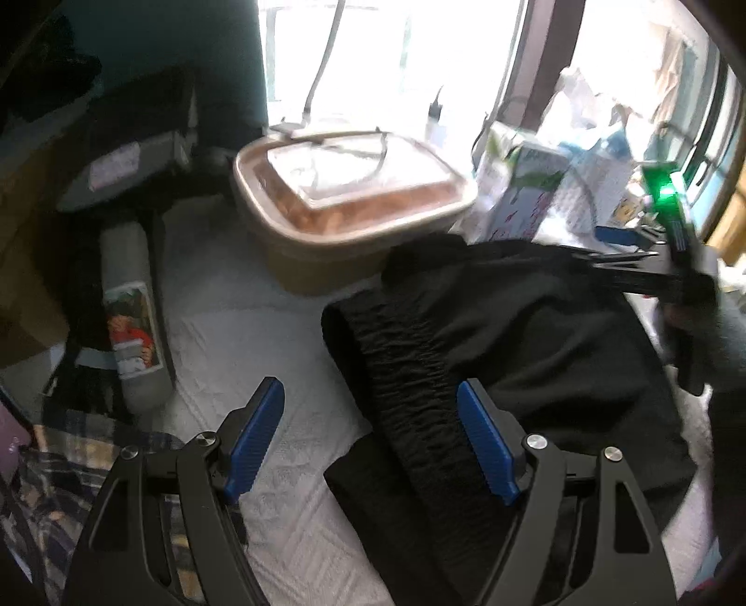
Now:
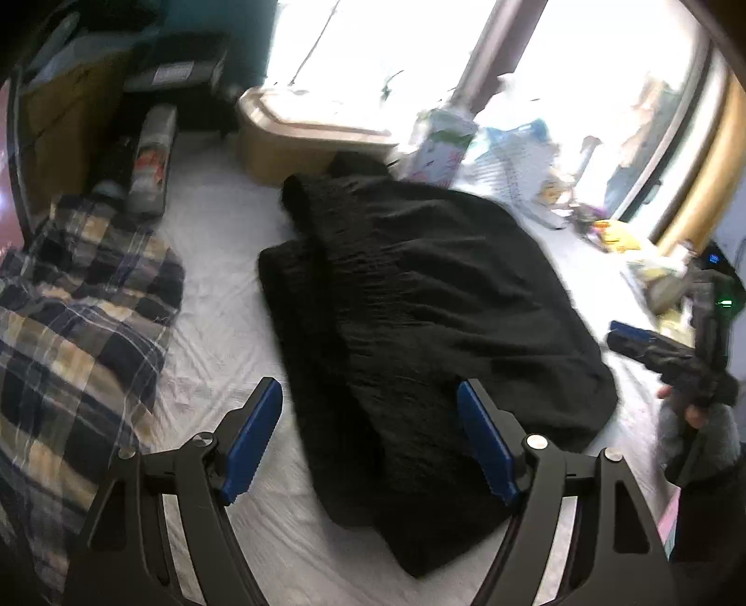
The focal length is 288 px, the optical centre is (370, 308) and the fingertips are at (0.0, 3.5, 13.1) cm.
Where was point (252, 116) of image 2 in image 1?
[259, 204]
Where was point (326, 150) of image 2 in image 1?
[375, 250]
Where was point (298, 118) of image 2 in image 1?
[327, 195]
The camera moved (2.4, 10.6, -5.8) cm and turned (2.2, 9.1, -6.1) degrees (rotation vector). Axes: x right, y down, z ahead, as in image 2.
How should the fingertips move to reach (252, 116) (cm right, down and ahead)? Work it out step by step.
In image 1: (259, 204)
Lens distortion: too large to triangulate
Depth by eye: about 18.4 cm
Right of the camera: about -9.7 cm
Down from the camera: about -15.9 cm
From the fingertips = (right, down, depth) - fingertips = (-9.7, -15.9, 18.4) - (0.0, 3.5, 13.1) = (-9.7, -19.4, 5.3) cm
Between the fingers? no
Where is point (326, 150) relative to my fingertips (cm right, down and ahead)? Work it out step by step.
In image 1: (375, 250)
Lens distortion: too large to triangulate
Depth by eye: about 21.9 cm
Right of the camera: about -3.8 cm
Down from the camera: about -13.7 cm
From the fingertips = (right, down, depth) - fingertips = (-3.8, -13.7, 21.9) - (0.0, 3.5, 13.1) = (-3.8, -17.2, 8.8) cm
Between the fingers? no
